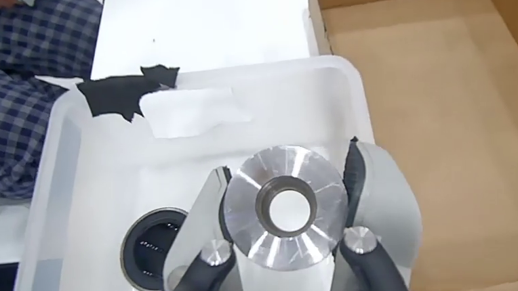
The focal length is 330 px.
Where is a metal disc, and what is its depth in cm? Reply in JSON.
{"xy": [287, 168], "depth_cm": 11.2}
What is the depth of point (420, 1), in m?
0.352
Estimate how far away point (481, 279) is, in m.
0.234
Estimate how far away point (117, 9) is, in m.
0.387
